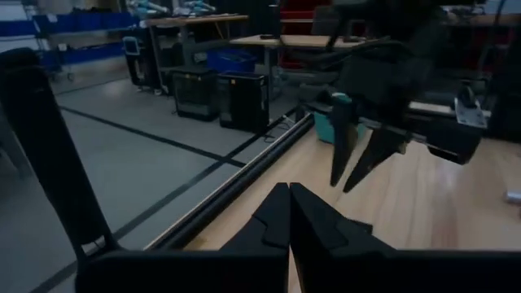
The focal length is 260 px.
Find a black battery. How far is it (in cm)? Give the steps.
Location: (242, 86)
Endpoints: (243, 72), (243, 129)
Span in the image = 129 − 72 = 57 px
Real span ≈ 55.1 cm
Depth = focal length × real span ÷ span in the image = 260 × 55.1 ÷ 57 = 251.3 cm
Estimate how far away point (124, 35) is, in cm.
364.0
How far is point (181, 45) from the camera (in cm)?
347.8
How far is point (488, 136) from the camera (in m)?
0.534
